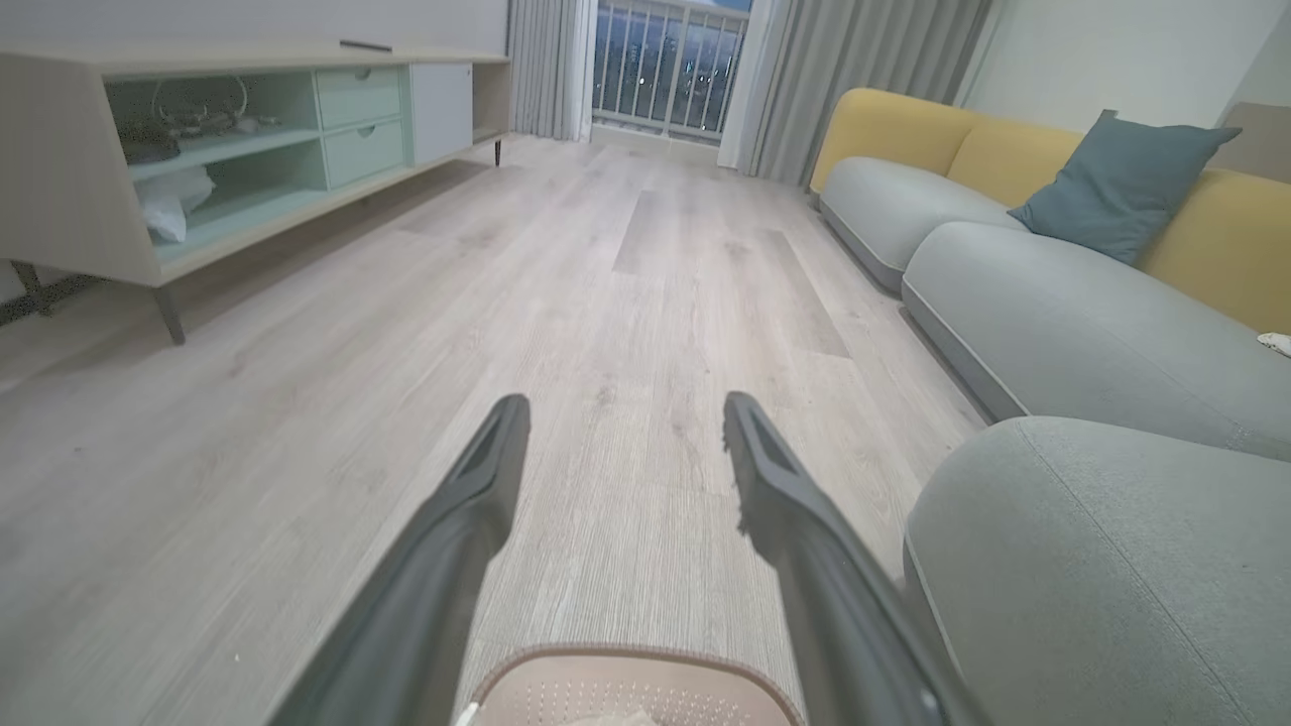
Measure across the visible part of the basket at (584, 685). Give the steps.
Actual size ≈ 26.4 cm
Opposite edges: (479, 685), (774, 685)
Apparent size = 774 - 479 = 295 px
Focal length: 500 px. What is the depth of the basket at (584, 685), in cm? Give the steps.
Depth = focal length · actual size / apparent size = 500 · 26.4 / 295 = 44.7 cm
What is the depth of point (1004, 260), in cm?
125.5
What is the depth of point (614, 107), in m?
3.614
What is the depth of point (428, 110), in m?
1.620
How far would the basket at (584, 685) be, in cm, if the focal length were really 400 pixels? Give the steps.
Depth = focal length · actual size / apparent size = 400 · 26.4 / 295 = 35.8 cm
